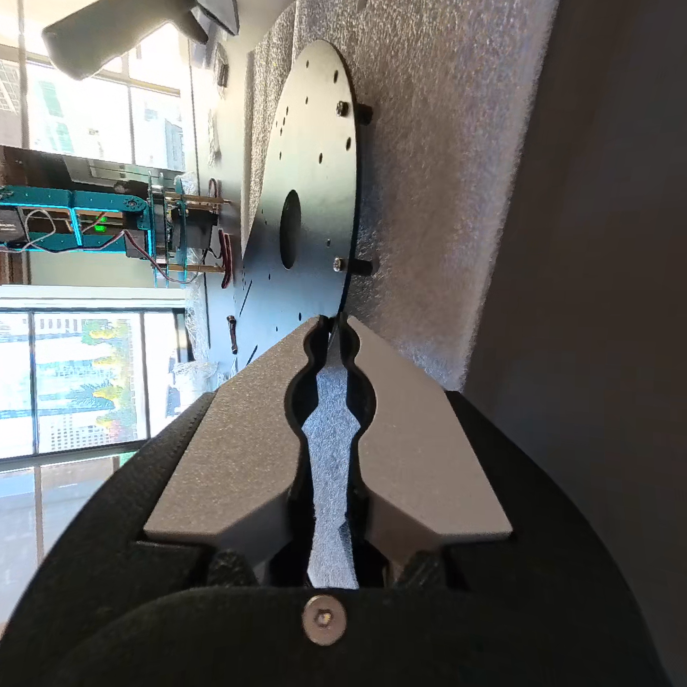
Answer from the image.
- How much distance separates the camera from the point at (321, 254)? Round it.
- 0.16 m
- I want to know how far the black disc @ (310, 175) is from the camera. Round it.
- 0.18 m
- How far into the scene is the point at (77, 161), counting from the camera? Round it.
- 2.77 m
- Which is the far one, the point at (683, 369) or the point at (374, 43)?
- the point at (374, 43)
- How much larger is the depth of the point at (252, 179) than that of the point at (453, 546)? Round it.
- 0.25 m
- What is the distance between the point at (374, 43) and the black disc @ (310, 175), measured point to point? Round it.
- 0.05 m
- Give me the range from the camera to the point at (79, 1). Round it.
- 3.49 m
